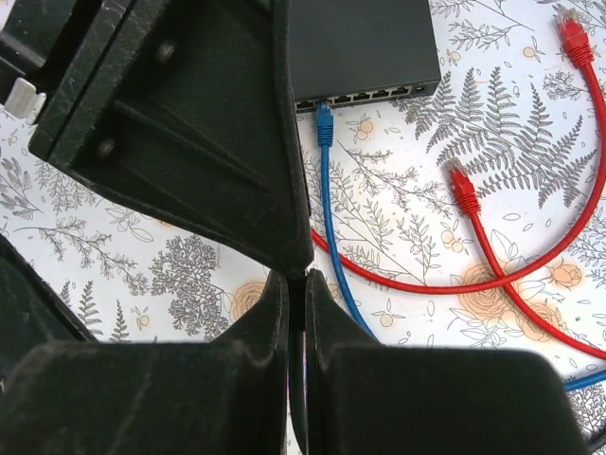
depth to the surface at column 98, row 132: 3.6in
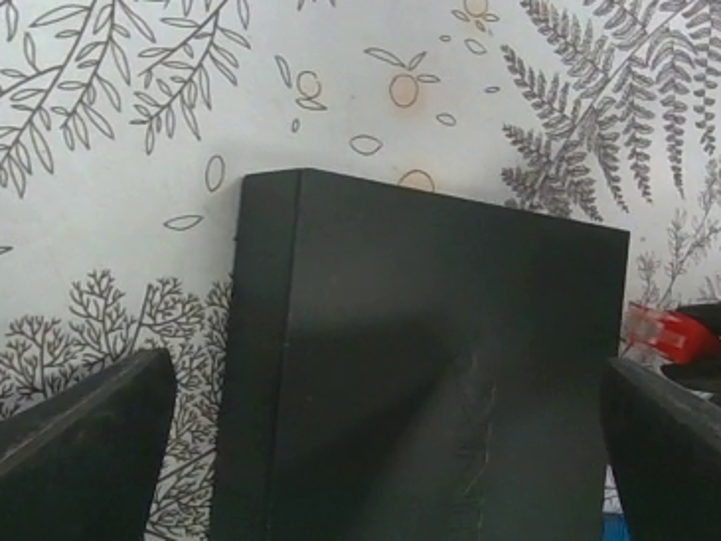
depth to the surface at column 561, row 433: 7.4in
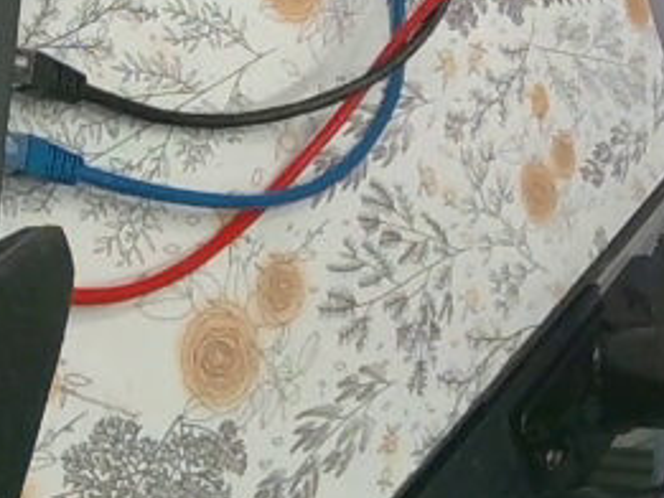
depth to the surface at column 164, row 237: 15.0in
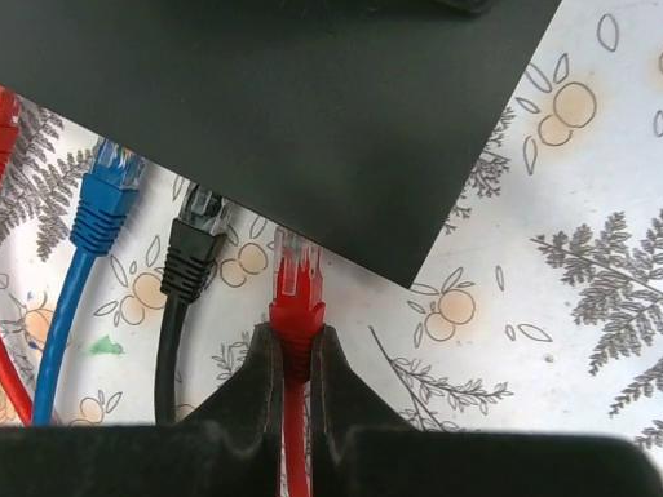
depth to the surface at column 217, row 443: 1.5in
